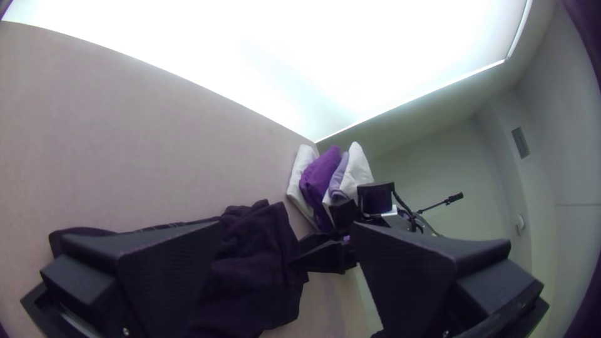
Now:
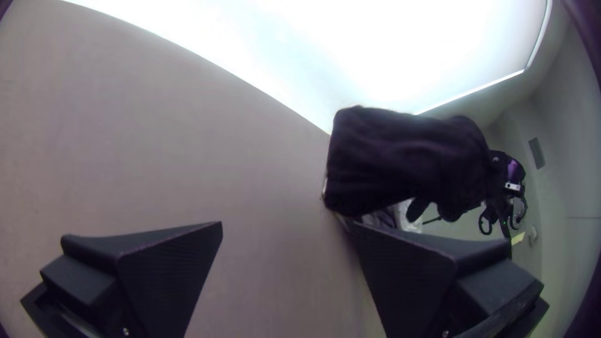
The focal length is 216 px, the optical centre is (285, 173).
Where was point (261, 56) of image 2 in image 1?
[222, 59]
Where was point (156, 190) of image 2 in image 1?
[108, 201]
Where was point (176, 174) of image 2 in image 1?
[127, 185]
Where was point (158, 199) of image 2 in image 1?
[111, 209]
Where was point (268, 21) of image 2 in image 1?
[226, 24]
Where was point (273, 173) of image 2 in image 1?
[229, 177]
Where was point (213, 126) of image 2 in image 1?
[164, 135]
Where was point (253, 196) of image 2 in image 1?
[206, 202]
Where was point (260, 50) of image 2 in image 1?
[221, 53]
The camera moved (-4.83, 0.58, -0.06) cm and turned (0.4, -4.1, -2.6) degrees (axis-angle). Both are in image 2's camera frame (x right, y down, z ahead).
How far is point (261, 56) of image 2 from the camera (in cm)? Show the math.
In image 1: (222, 59)
Lens distortion: too large to triangulate
Depth: about 47.7 cm
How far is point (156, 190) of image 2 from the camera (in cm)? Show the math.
In image 1: (108, 201)
Lens distortion: too large to triangulate
Depth: about 18.2 cm
